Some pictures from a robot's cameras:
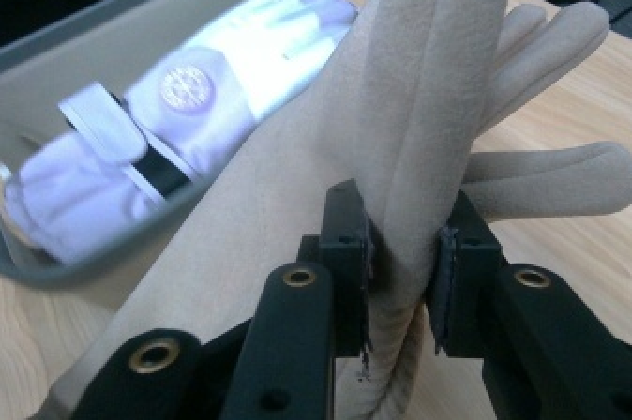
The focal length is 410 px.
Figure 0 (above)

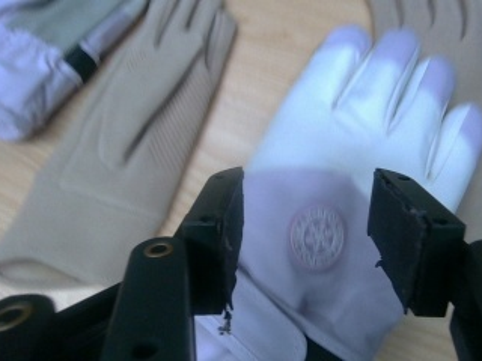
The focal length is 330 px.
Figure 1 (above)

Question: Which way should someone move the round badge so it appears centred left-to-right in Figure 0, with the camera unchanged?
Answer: right

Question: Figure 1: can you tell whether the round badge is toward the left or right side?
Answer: right

